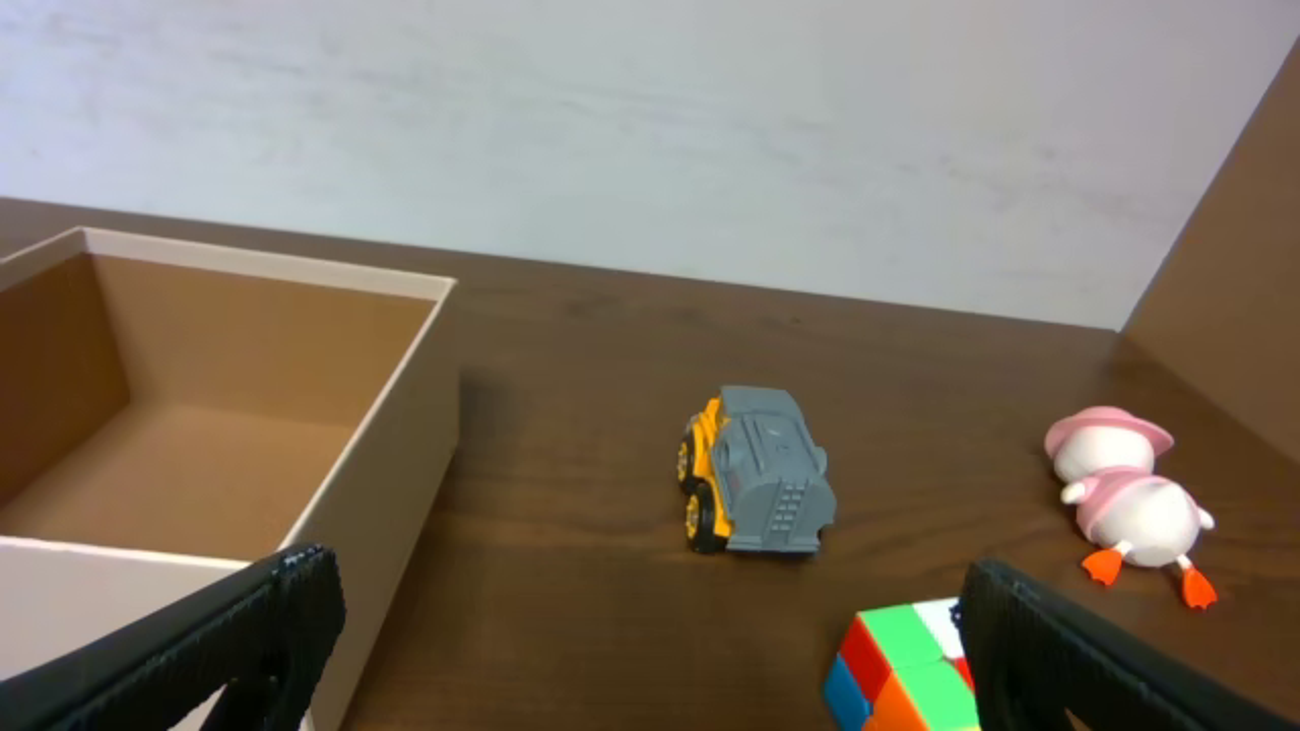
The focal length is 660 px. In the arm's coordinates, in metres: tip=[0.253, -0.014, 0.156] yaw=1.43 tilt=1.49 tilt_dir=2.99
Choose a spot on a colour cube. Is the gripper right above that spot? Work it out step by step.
Colour cube: at (898, 667)
Spot straight below the gripper: below the image
Error right in the image ≈ 0.102 m
Error up in the image ≈ 0.086 m
Image right, in the arm's axes = (cos(yaw), sin(yaw)) = (cos(1.43), sin(1.43)) = (0.140, 0.990)
Image up, in the arm's axes = (-sin(yaw), cos(yaw)) = (-0.990, 0.140)
Move = error right * image right + error up * image up = 0.102 * (0.140, 0.990) + 0.086 * (-0.990, 0.140) = (-0.071, 0.113) m
New position = tip + move = (0.253, -0.014) + (-0.071, 0.113) = (0.182, 0.099) m
Distance to move = sqrt((-0.071)^2 + 0.113^2) = 0.133 m
Lined up (within 0.02 m)? 0.133 >= 0.02, so no
